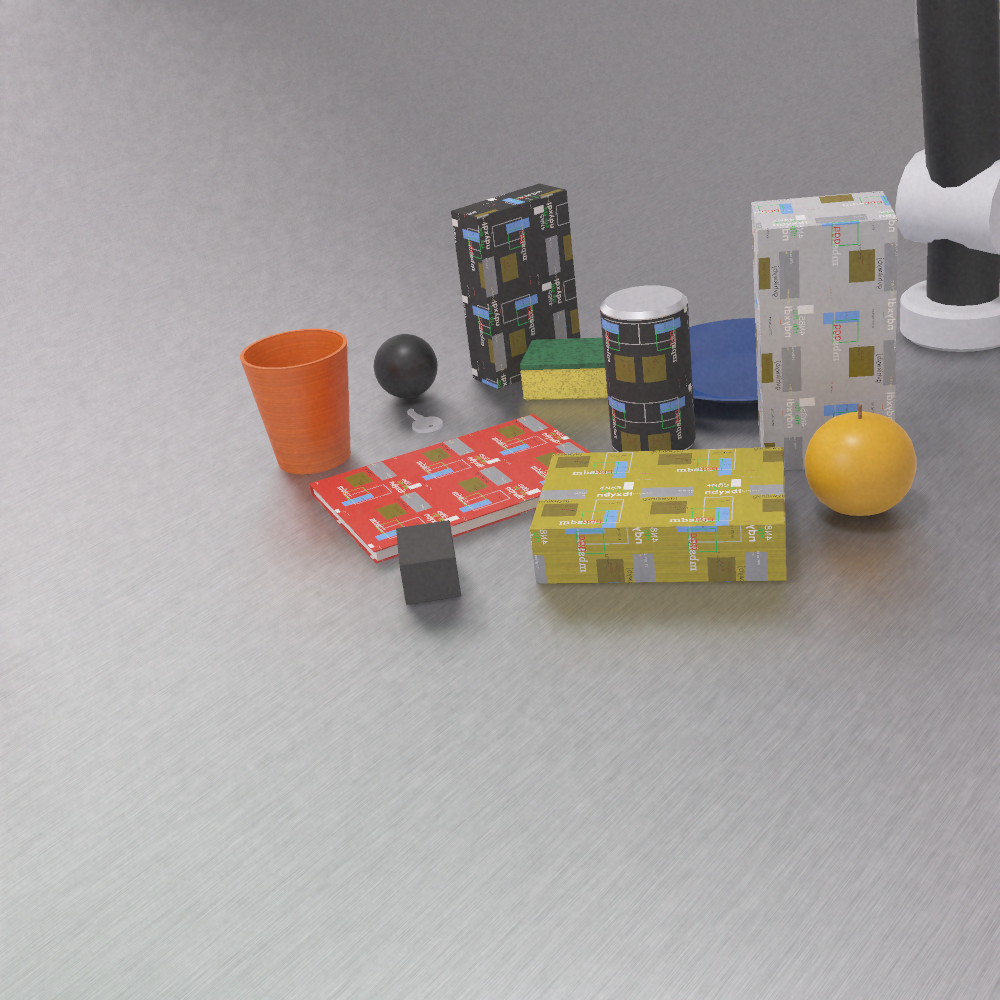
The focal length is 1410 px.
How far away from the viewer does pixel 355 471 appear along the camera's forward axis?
1113 millimetres

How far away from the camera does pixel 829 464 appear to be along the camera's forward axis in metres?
0.95

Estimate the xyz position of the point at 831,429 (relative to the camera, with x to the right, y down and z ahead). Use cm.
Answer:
(22.5, -4.8, 95.7)

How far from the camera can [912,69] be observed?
2219 millimetres

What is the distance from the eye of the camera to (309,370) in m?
1.09

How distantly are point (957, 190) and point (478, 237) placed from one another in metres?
0.40

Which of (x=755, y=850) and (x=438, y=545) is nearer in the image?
(x=755, y=850)

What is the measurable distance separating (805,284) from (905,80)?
4.380ft

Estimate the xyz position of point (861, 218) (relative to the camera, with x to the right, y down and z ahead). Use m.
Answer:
(0.247, -0.192, 0.963)

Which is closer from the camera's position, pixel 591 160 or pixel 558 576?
pixel 558 576

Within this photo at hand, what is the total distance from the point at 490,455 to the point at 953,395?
376 mm

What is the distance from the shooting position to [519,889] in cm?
68.9

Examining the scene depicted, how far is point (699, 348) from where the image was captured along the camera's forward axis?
126.2cm

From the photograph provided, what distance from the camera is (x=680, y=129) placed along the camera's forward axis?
204.2 cm

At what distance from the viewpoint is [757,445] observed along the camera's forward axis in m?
1.09

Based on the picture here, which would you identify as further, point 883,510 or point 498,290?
point 498,290

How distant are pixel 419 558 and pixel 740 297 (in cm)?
59.5
